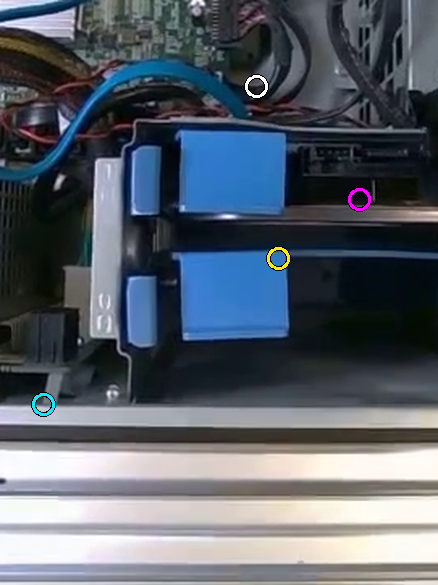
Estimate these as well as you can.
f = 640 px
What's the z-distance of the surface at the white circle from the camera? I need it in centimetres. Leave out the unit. 29.3
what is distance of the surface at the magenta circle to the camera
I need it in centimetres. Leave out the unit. 16.2
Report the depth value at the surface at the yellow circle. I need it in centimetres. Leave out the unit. 15.7
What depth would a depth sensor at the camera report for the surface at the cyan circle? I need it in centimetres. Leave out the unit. 15.4
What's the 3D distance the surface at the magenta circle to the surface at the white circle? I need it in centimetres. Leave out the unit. 15.1
